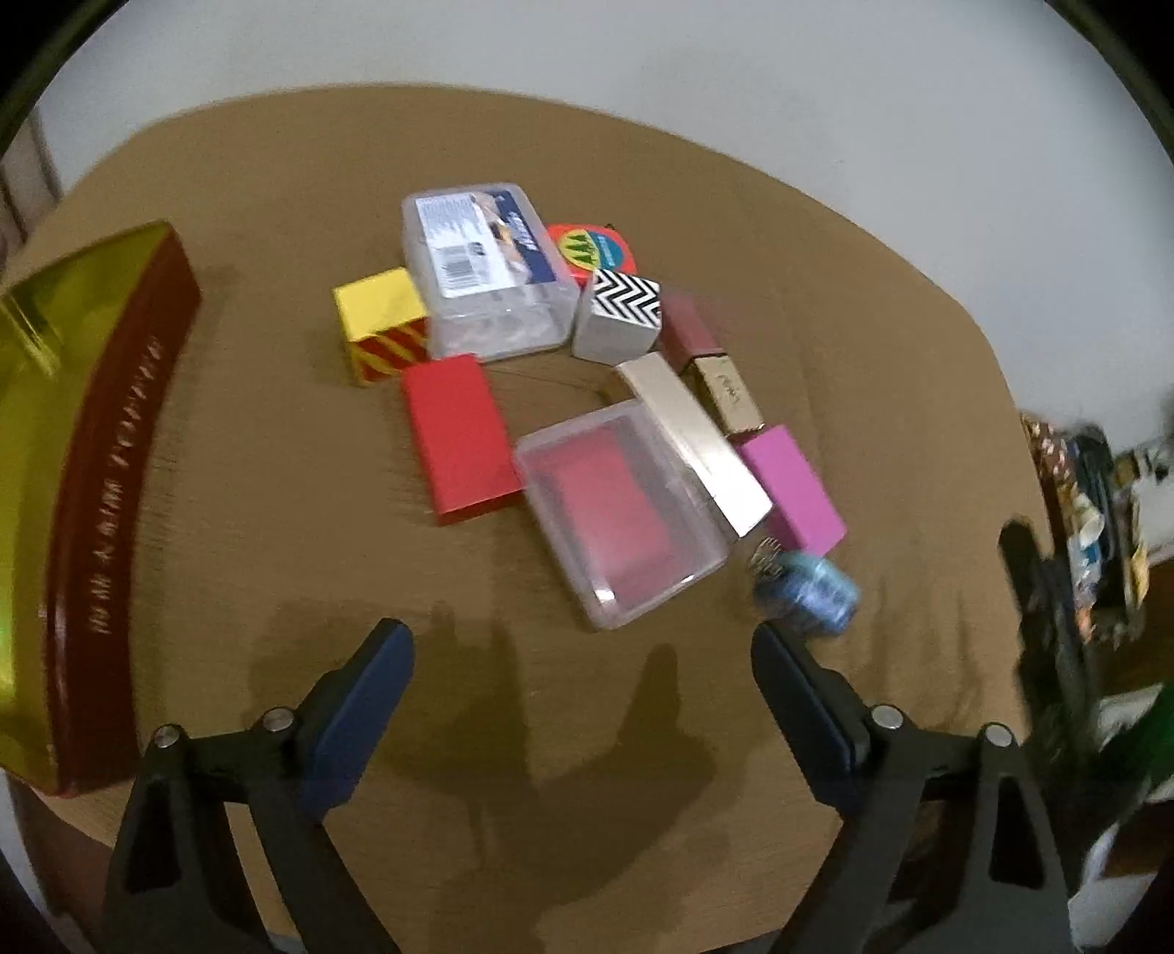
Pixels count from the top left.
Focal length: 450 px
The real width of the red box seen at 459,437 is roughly 3.2 cm.
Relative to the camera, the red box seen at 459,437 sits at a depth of 14.9 cm.
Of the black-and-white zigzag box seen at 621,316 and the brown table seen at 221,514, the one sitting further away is the black-and-white zigzag box.
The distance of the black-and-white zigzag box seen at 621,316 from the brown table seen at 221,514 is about 16.8 cm.
